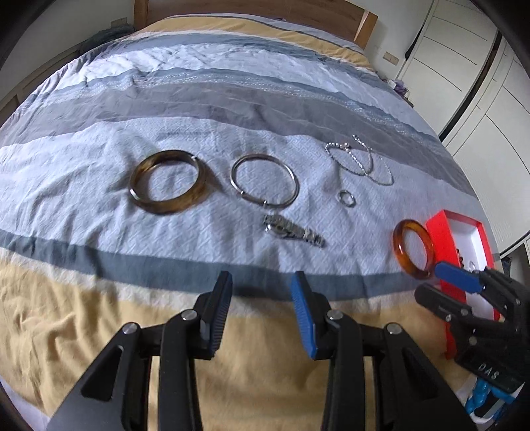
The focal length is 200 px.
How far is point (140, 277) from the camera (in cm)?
12.7
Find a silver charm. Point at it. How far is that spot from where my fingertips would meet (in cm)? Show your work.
Where the fingertips would meet: pixel (262, 276), depth ≈ 13.1 cm
Silver charm: pixel (278, 226), depth ≈ 17.9 cm
Ahead = object depth - fingertip depth = 17.9 - 13.1 = 4.8 cm
Right of the fingertips ≈ 1.4 cm
Down from the fingertips ≈ -3.2 cm
Total distance = √(ahead² + right² + down²) = √(4.8² + 1.4² + (-3.2)²) = 5.9 cm
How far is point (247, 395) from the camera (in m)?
0.099
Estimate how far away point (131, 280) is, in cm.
12.4
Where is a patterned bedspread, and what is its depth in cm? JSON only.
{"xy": [219, 89], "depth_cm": 28.7}
